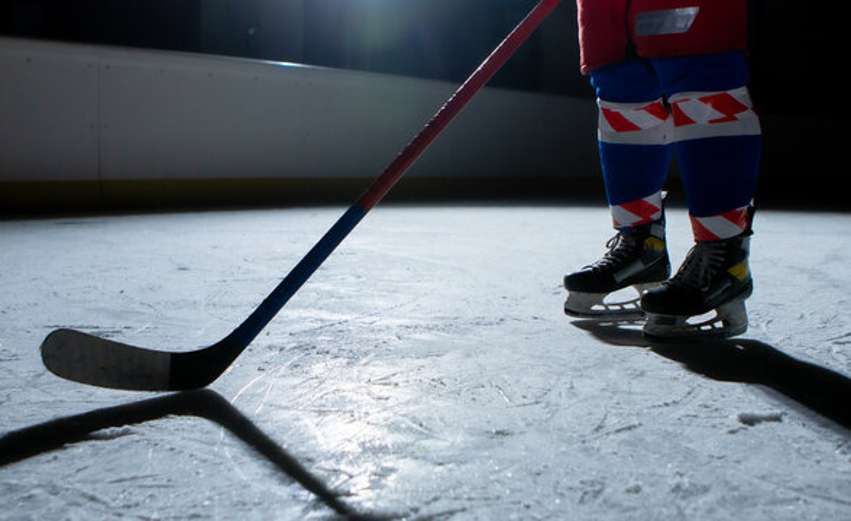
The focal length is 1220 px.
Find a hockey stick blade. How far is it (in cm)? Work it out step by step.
Pixel: (129, 363)
Endpoints: (42, 355), (223, 371)
Size in pixels = sqrt((223 - 42)**2 + (371 - 355)**2) = 182 px
True size ~ 29.6 cm
Distance from the camera = focal length * true size / size in pixels = 1220 * 29.6 / 182 = 198.4 cm
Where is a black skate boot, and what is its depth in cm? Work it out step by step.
Pixel: (704, 293)
Endpoints: (650, 337), (750, 235)
Size in pixels = sqrt((750 - 650)**2 + (337 - 235)**2) = 143 px
True size ~ 27.2 cm
Distance from the camera = focal length * true size / size in pixels = 1220 * 27.2 / 143 = 232.1 cm
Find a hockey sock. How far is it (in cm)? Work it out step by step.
Pixel: (717, 159)
Endpoints: (712, 93), (722, 238)
Size in pixels = sqrt((722 - 712)**2 + (238 - 93)**2) = 145 px
True size ~ 27.4 cm
Distance from the camera = focal length * true size / size in pixels = 1220 * 27.4 / 145 = 230.5 cm
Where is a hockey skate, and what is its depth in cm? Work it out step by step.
Pixel: (620, 275)
Endpoints: (572, 316), (663, 236)
Size in pixels = sqrt((663 - 572)**2 + (316 - 236)**2) = 121 px
True size ~ 25.5 cm
Distance from the camera = focal length * true size / size in pixels = 1220 * 25.5 / 121 = 257.1 cm
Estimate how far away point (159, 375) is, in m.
1.996
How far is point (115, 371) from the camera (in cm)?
199.2
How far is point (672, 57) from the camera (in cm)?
230.0
